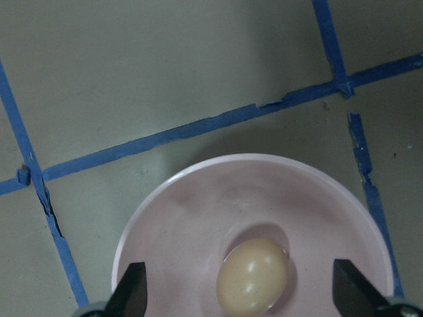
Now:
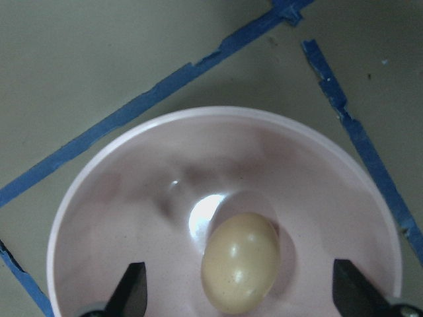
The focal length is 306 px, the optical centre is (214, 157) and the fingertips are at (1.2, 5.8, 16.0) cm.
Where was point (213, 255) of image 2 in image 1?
[233, 264]
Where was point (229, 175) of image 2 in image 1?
[260, 204]
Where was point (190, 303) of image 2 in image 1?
[199, 301]
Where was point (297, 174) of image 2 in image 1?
[319, 219]
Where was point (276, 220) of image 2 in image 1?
[288, 251]
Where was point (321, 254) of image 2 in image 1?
[320, 289]
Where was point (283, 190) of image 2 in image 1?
[302, 229]
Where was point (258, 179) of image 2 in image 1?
[283, 215]
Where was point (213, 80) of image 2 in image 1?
[270, 123]
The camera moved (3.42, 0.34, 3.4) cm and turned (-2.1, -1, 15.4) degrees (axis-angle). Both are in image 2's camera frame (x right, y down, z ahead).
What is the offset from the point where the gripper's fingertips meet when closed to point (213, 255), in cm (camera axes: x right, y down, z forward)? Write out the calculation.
Same point in image 1: (233, 264)
Lens distortion: small
Corrected for the turn = (233, 264) rotated by (2.1, 1, -15.4) degrees = (264, 242)
Parallax in x = 264 − 213 = 51 px
Pixels from centre = 264 − 214 = 50 px
Depth = (focal length × move right − pixels from centre × move ahead) / parallax = (306 × 3.42 − 50 × 3.4) / 51 = (1046.52 − 170) / 51 = 876.52 / 51 = 17.2 cm
Right of the camera = (x − centre x) × depth / focal length = (213 − 214) × 17.2 / 306 = -0.1 cm
Down from the camera = (y − centre y) × depth / focal length = (255 − 157) × 17.2 / 306 = 5.5 cm
From the fingertips = (right, down, depth) − fingertips = (-0.1, 5.5, 17.2) − (1.2, 5.8, 16.0) = (-1.3, -0.3, 1.2) cm
Between the fingers? maybe
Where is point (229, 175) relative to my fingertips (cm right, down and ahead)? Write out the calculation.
Same point in image 1: (260, 204)
Lens distortion: small
Corrected for the turn = (260, 204) rotated by (2.1, 1, -15.4) degrees = (275, 178)
Parallax in x = 275 − 229 = 46 px
Pixels from centre = 275 − 214 = 61 px
Depth = (focal length × move right − pixels from centre × move ahead) / parallax = (306 × 3.42 − 61 × 3.4) / 46 = (1046.52 − 207.4) / 46 = 839.12 / 46 = 18.2 cm
Right of the camera = (x − centre x) × depth / focal length = (229 − 214) × 18.2 / 306 = 0.9 cm
Down from the camera = (y − centre y) × depth / focal length = (175 − 157) × 18.2 / 306 = 1.1 cm
From the fingertips = (right, down, depth) − fingertips = (0.9, 1.1, 18.2) − (1.2, 5.8, 16.0) = (-0.3, -4.7, 2.2) cm
Between the fingers? no
